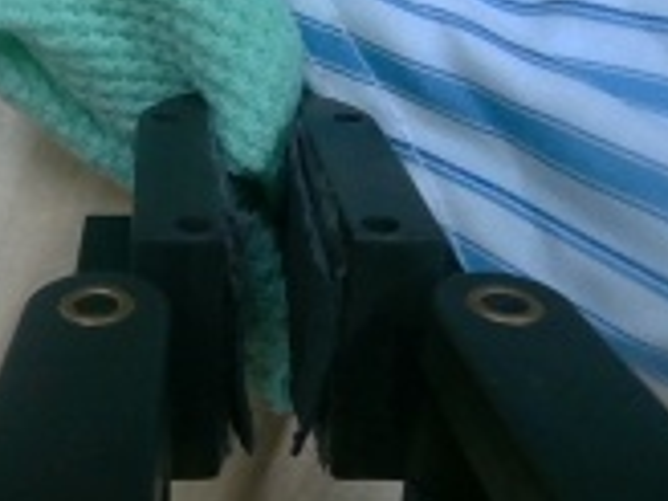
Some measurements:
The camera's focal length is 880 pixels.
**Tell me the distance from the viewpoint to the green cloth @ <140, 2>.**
Roughly 92 mm

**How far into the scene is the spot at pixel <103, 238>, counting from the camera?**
Roughly 86 mm

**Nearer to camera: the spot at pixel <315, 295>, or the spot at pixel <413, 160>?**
The spot at pixel <315, 295>

